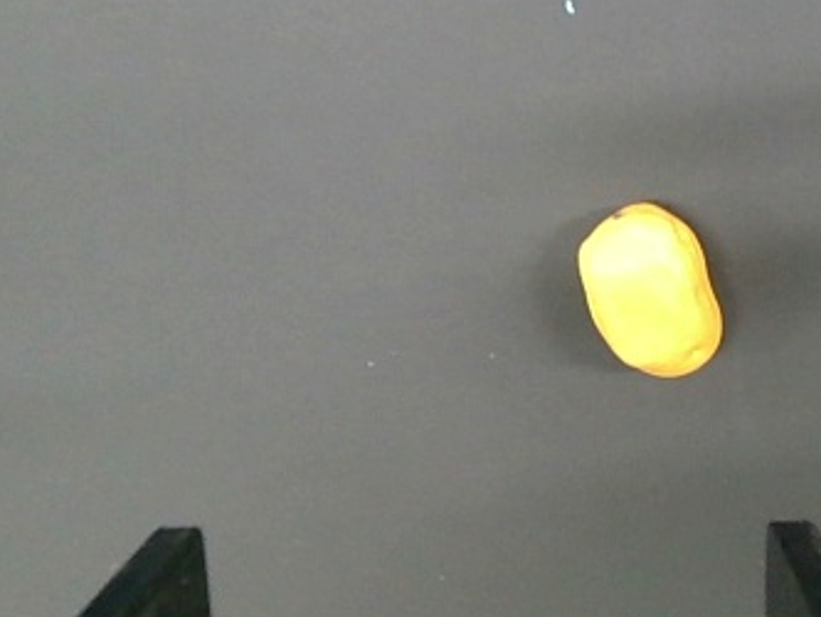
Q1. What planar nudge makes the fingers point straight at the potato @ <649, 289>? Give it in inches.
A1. 2.3 in right; 0.1 in up.

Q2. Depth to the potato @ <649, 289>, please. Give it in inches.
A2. 18.6 in.

